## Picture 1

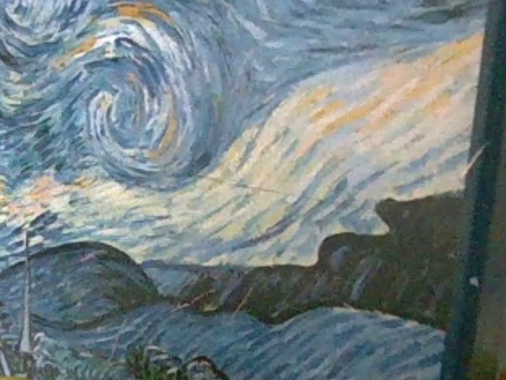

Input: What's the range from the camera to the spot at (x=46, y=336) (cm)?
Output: 10.9 cm
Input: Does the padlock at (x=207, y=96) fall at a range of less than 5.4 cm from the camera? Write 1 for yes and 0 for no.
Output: 0
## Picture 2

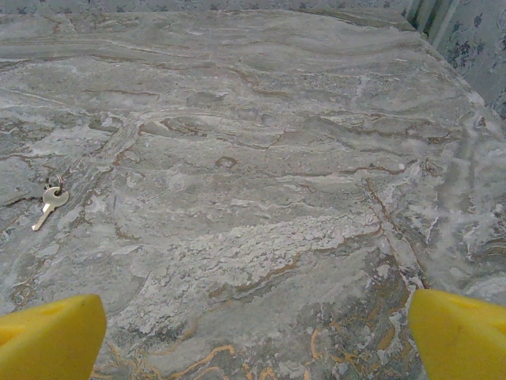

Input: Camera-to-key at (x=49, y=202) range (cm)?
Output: 19.2 cm
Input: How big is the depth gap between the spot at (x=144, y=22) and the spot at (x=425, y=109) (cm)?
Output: 9.3 cm
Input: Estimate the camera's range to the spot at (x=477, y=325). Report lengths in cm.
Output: 6.8 cm
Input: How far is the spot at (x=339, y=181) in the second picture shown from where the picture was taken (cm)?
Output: 20.8 cm
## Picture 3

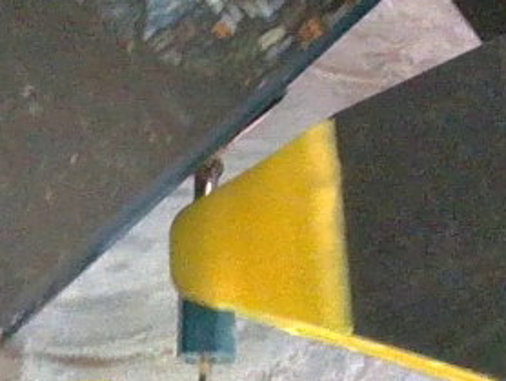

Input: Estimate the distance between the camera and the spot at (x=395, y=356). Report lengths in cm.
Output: 11.4 cm
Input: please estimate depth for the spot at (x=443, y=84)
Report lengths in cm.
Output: 11.9 cm
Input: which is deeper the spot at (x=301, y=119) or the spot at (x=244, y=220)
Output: The spot at (x=301, y=119)
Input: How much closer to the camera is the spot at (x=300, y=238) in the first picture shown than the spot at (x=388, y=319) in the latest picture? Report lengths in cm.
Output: 3.3 cm
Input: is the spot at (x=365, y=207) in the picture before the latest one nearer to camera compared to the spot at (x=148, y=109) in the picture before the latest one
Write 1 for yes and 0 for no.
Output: 1
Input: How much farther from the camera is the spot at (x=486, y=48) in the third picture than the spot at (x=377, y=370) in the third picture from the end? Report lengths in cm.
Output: 4.4 cm
